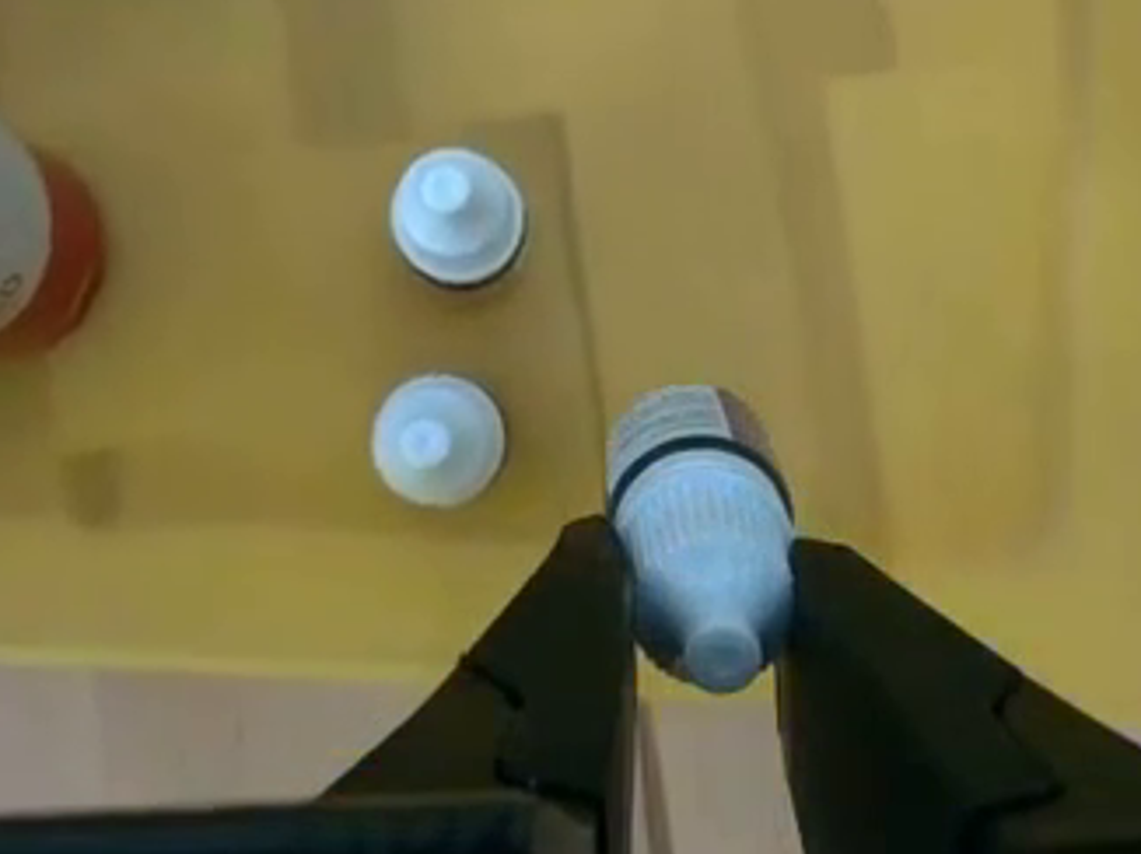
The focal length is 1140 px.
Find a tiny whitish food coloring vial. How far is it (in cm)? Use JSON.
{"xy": [439, 425], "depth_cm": 14.7}
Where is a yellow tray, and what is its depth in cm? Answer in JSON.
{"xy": [904, 22], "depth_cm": 19.3}
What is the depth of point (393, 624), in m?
0.18
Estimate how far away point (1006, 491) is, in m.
0.19
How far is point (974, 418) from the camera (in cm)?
19.1
